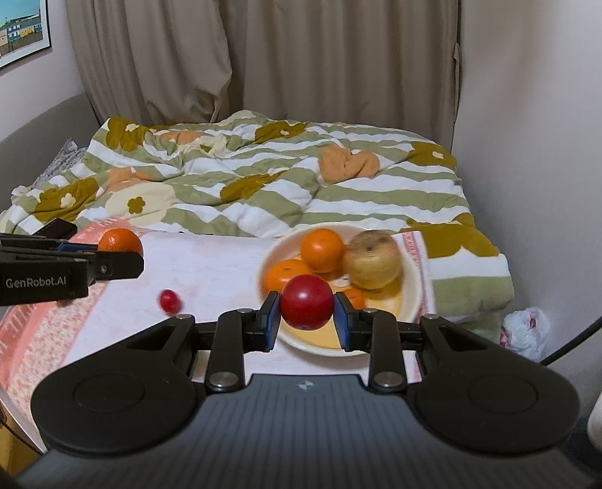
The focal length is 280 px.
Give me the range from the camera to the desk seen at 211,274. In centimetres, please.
37.6 centimetres
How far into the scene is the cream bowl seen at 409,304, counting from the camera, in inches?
11.8 inches
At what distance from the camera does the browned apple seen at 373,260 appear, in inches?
11.9 inches
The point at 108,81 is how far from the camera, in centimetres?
119.6 centimetres
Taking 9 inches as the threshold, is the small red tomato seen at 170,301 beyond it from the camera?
yes
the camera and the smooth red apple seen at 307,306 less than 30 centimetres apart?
yes
